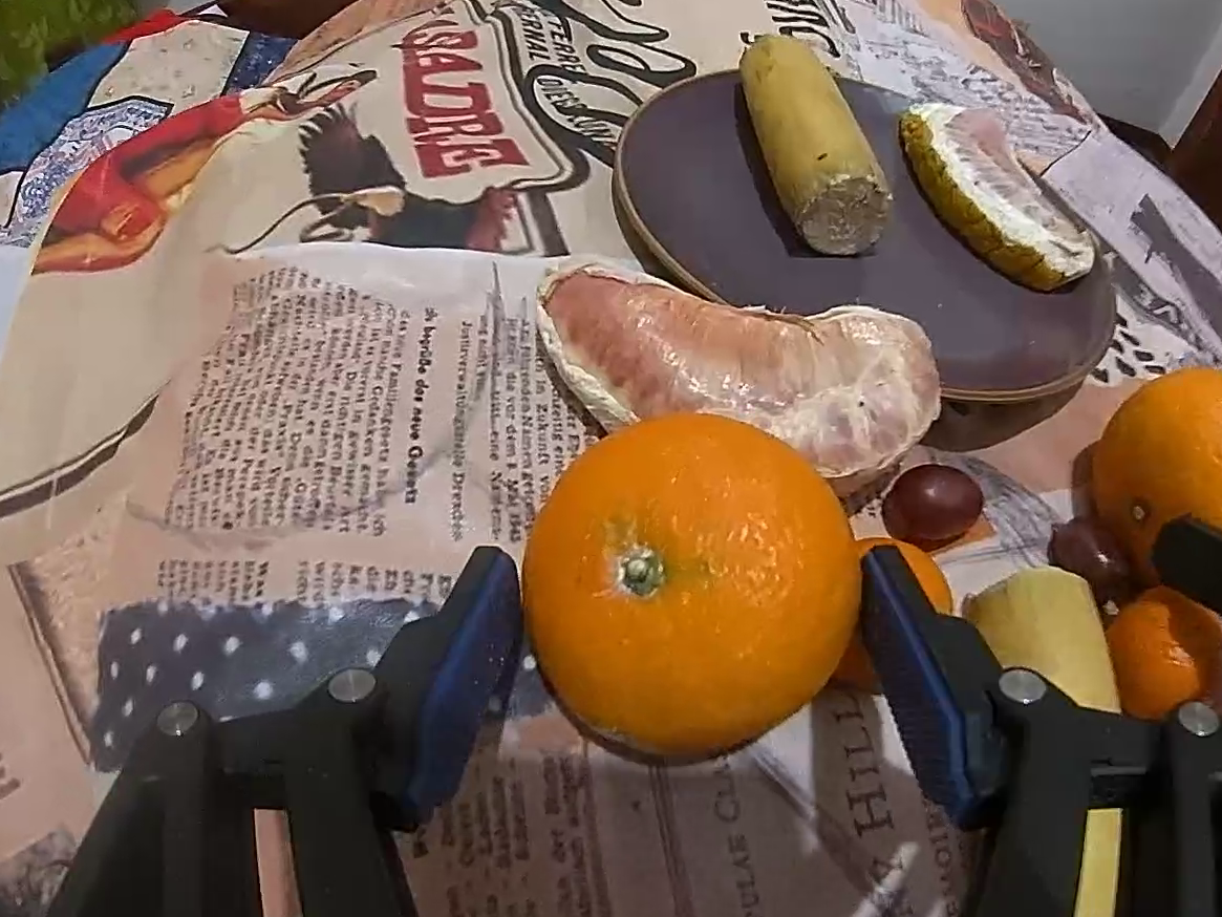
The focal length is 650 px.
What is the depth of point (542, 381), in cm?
16.3
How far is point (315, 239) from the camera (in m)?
0.17
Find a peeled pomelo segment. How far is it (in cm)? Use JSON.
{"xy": [741, 368], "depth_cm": 14.8}
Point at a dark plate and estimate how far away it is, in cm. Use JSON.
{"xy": [709, 197], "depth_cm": 21.1}
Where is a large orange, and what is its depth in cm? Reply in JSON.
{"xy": [688, 581], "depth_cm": 9.5}
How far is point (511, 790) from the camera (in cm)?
10.2
